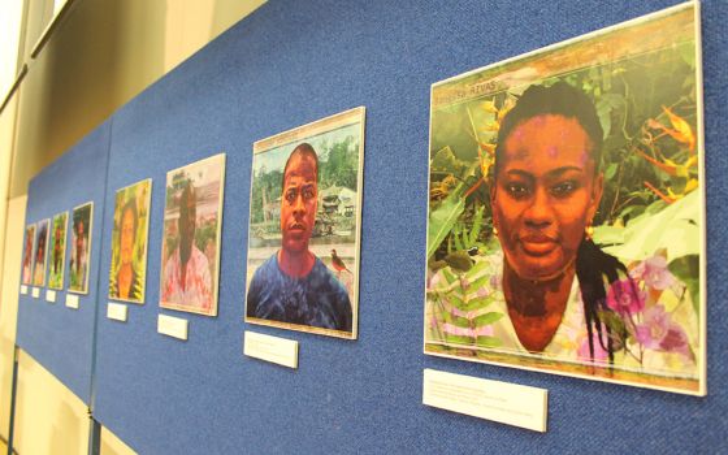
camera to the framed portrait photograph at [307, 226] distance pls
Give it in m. 1.80 metres
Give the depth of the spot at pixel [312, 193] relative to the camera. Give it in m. 1.79 metres
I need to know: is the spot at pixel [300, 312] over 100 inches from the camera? nope
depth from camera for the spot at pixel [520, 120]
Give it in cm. 137 centimetres
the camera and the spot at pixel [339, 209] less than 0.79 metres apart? nope
